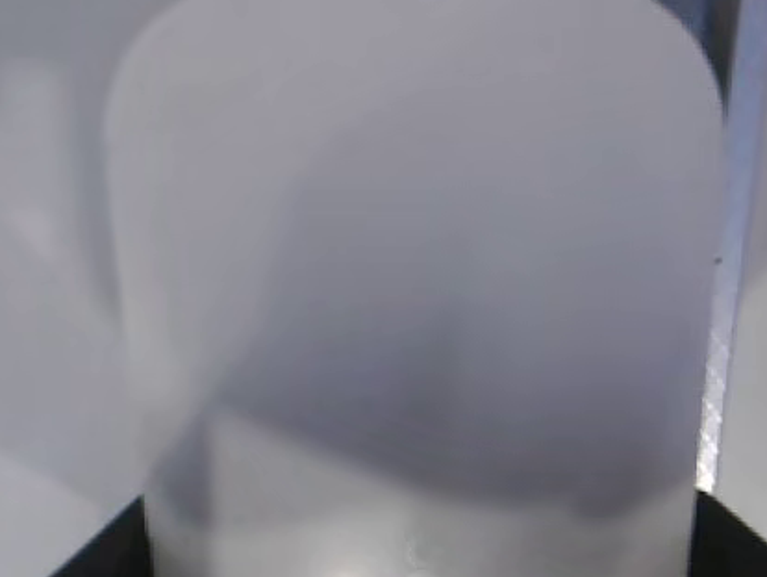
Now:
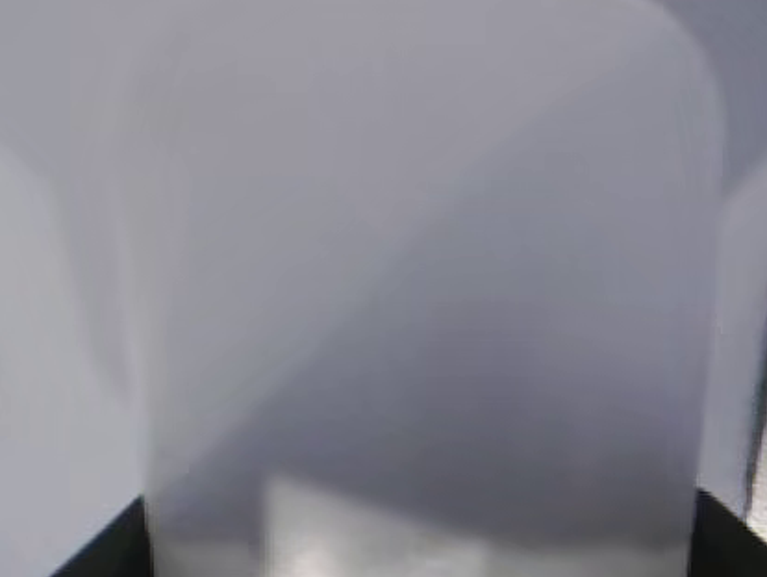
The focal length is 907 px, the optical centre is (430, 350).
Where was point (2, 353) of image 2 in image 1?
out of view
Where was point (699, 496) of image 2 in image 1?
on the gripper
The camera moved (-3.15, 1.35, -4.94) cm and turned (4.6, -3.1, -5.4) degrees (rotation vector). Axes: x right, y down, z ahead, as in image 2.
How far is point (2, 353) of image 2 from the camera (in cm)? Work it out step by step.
Same point in image 1: out of view, so can't triangulate
Estimated depth: about 19.9 cm
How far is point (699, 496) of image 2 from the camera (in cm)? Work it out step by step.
Same point in image 1: it moves with the camera, so can't triangulate
Estimated depth: about 11.1 cm
